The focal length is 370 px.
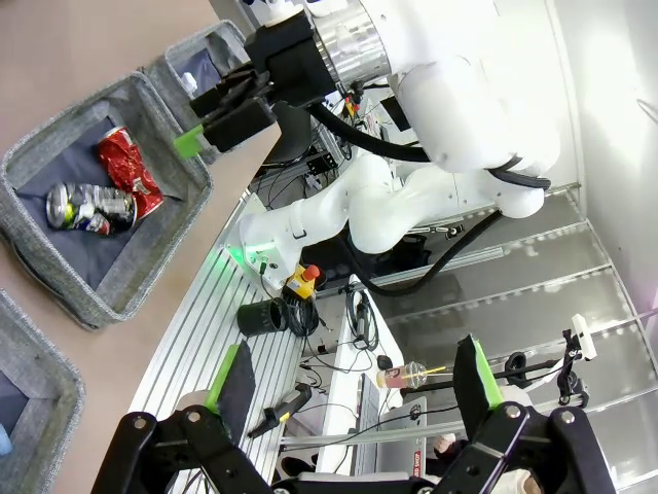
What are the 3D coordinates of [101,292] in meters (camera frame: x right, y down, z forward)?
(-0.286, 0.049, 0.394)

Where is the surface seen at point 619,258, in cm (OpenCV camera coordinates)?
(242.4, 5.1, 249.7)

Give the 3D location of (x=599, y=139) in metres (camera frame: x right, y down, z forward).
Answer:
(2.198, -0.935, 2.413)

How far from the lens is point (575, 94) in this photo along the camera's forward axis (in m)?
2.624

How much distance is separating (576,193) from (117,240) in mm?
4009

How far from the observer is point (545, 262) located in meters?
2.905

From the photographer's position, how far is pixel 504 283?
2990 millimetres

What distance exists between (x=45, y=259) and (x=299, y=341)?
0.854m

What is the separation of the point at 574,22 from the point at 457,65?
2.967 m

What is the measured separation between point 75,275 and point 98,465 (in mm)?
228

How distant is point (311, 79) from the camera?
0.310 metres

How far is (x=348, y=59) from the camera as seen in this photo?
0.296 metres

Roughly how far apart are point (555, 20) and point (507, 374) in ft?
9.687

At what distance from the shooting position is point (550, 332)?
2438 mm

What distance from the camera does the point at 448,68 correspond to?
0.310 metres

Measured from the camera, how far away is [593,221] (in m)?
3.001

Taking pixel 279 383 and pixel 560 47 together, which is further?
pixel 560 47

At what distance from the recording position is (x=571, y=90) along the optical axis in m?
2.648

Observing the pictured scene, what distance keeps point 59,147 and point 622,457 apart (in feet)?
9.282

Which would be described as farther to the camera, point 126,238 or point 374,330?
point 374,330

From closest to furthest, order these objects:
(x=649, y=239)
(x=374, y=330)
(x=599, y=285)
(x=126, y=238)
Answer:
(x=126, y=238), (x=374, y=330), (x=649, y=239), (x=599, y=285)

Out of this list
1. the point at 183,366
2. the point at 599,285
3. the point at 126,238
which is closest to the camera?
the point at 126,238

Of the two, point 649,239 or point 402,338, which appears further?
point 402,338
